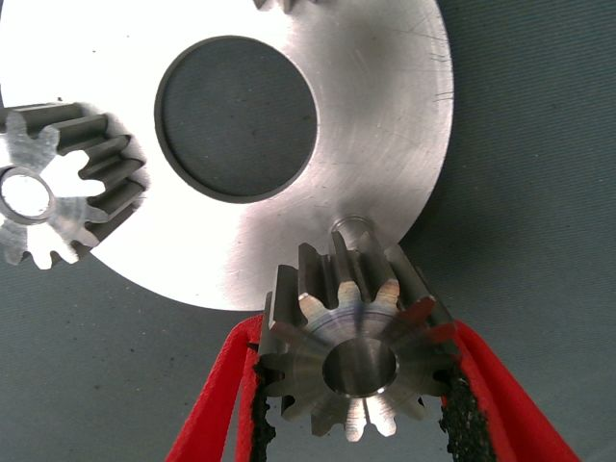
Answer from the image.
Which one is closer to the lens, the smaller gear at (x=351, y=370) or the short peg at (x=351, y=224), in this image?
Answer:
The smaller gear
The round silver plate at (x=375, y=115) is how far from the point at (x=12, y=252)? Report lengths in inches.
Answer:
4.3 in
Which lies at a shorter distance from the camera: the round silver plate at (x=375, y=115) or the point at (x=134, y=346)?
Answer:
The round silver plate at (x=375, y=115)
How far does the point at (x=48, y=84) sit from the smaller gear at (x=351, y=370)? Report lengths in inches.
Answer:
4.5 in
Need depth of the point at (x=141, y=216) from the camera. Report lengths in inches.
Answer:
4.9 in
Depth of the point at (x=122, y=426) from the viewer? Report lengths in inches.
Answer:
6.7 in
